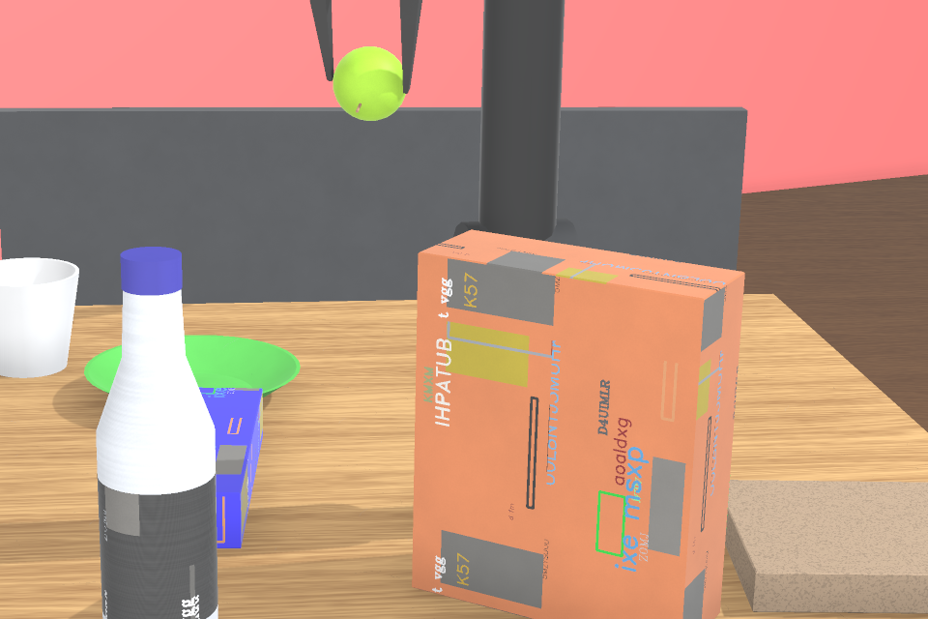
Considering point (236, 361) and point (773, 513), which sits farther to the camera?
point (236, 361)

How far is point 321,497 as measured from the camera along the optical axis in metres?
1.175

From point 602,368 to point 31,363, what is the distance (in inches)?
23.70

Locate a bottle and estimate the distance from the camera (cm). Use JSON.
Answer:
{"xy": [156, 458], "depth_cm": 87.4}

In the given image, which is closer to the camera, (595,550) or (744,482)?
(595,550)

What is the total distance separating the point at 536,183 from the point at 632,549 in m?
0.235

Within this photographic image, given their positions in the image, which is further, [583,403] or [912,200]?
[912,200]

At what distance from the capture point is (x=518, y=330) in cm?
96.9

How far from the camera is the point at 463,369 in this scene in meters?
0.992

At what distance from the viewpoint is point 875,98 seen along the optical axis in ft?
17.963

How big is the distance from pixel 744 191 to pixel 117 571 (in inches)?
180.16

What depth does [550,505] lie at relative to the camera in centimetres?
98.7

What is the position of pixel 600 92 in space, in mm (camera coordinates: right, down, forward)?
(387, -614, 4988)

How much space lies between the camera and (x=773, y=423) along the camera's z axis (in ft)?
4.379

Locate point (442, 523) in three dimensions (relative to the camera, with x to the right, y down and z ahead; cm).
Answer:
(-1.3, 12.4, 102.5)

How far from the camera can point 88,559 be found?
1073mm

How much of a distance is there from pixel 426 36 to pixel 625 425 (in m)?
3.815

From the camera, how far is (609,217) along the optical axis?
70.64 inches
